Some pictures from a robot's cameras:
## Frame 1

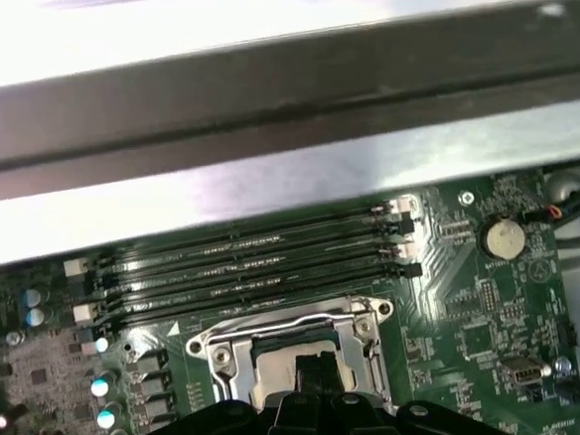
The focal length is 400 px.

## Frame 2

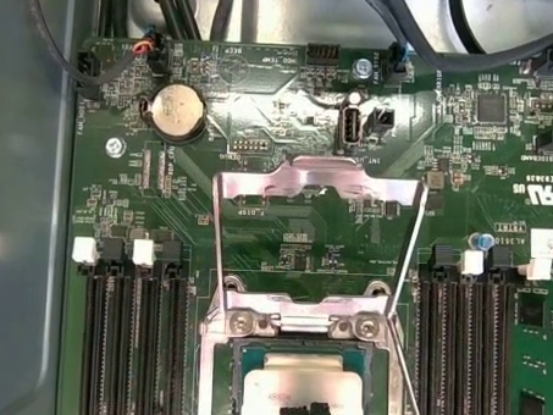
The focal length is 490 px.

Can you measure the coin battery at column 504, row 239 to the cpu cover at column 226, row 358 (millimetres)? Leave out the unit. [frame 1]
147
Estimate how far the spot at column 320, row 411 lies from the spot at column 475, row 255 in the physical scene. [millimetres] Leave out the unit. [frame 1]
132
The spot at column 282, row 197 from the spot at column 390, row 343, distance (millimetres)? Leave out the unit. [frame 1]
172
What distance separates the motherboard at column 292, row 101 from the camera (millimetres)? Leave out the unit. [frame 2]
191
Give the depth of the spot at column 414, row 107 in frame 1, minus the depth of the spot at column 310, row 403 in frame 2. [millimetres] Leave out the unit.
-124
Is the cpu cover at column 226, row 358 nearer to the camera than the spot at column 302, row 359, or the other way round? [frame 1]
spot at column 302, row 359
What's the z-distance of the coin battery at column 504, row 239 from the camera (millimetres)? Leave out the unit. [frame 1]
194
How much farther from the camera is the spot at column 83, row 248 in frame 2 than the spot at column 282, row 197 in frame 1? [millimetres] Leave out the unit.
120
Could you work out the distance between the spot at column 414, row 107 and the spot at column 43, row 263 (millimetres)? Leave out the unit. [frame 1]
195
